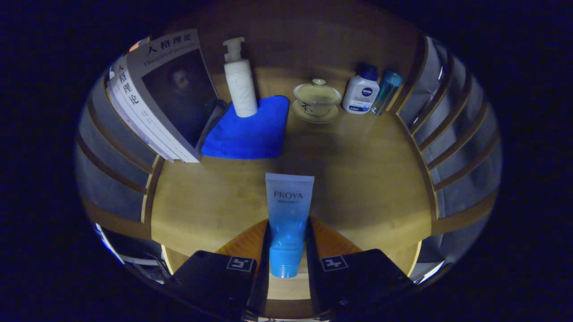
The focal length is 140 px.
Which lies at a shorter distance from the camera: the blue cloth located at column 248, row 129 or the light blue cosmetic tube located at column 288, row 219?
The light blue cosmetic tube, it seems.
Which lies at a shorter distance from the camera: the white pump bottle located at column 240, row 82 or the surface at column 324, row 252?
The surface at column 324, row 252, it seems.
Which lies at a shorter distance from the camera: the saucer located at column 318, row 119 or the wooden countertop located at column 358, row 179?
The wooden countertop, it seems.
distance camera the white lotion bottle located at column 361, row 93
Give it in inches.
Maybe 7.9 in.
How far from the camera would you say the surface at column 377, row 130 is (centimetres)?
It's 23.7 cm away.
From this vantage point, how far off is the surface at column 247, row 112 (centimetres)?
Around 22.8 cm.
